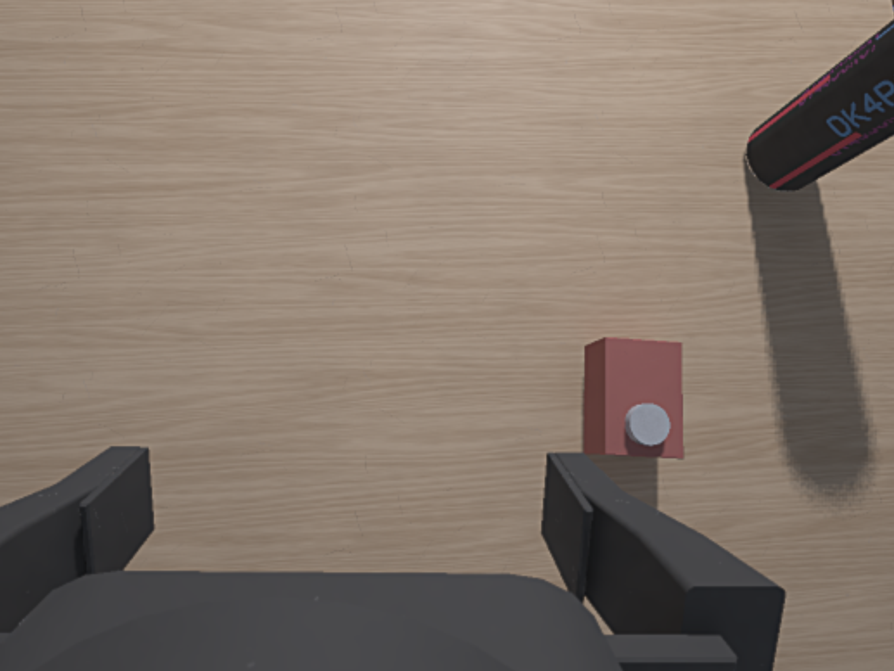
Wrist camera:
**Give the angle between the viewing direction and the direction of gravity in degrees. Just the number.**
13

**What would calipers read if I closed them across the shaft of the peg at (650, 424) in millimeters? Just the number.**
24

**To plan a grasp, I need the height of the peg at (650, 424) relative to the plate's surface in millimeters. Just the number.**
7

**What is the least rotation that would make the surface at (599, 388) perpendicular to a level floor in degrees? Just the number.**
2

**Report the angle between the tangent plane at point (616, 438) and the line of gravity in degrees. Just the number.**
89

